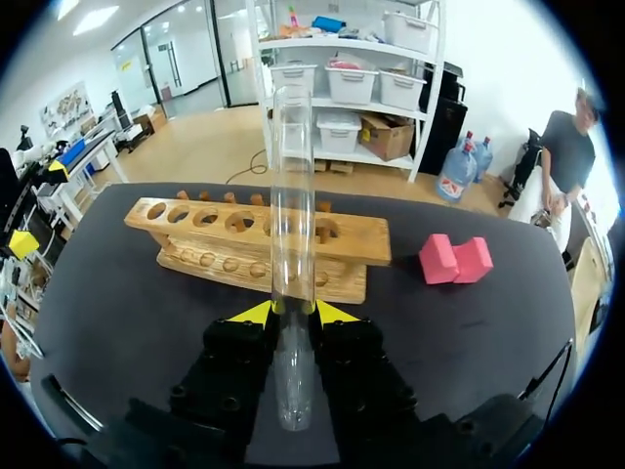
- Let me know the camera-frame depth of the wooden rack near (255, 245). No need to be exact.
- 136 millimetres.
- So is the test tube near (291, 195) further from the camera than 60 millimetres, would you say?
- Yes.
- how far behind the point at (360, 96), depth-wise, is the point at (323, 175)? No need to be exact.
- 529 millimetres.
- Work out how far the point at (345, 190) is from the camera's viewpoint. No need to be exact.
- 1426 millimetres.
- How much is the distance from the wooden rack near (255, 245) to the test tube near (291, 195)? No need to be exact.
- 53 millimetres.
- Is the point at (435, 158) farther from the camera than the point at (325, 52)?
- Yes.
